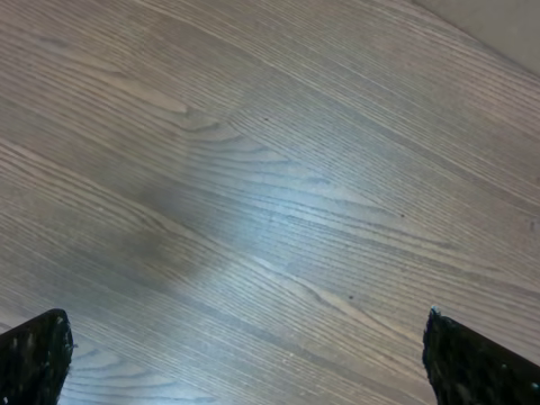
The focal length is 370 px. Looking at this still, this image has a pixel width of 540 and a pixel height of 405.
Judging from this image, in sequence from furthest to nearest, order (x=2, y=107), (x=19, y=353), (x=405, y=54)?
(x=405, y=54) > (x=2, y=107) > (x=19, y=353)

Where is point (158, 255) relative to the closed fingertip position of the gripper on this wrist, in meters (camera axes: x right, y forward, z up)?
(-0.119, 0.307, -0.026)

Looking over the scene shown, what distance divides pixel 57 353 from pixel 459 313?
0.49m

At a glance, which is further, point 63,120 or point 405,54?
point 405,54

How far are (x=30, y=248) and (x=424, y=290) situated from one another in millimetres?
459

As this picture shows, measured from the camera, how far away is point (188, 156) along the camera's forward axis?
41.1cm

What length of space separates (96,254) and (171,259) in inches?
3.19

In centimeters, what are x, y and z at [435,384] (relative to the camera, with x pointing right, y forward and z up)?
(4.1, 9.2, -4.5)

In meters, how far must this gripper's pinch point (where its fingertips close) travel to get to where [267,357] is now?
0.36

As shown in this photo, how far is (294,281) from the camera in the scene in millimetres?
430

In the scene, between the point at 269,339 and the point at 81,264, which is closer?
the point at 81,264

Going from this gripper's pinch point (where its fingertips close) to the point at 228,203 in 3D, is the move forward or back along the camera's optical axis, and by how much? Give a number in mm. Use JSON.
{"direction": "forward", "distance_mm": 323}

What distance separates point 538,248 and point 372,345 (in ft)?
0.85

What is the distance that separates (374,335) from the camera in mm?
448

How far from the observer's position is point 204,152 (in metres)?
0.41

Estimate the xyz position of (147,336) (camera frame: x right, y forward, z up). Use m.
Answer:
(-0.135, 0.398, -0.149)

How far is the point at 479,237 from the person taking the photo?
477 mm

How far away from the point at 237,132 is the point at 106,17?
19.3 centimetres

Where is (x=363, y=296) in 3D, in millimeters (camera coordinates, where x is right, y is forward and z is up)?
(113, 446, -113)

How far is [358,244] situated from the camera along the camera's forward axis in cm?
44.6

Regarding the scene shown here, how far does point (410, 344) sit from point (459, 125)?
0.28 m

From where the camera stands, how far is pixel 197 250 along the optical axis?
41.0cm

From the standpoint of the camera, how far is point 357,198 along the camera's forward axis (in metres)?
0.45

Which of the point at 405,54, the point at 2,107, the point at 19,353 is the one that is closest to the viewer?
the point at 19,353

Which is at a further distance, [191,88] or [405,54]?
[405,54]

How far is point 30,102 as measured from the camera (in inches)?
14.97

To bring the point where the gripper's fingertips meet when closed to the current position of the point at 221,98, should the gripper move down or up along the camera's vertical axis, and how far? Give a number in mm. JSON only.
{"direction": "up", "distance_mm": 154}
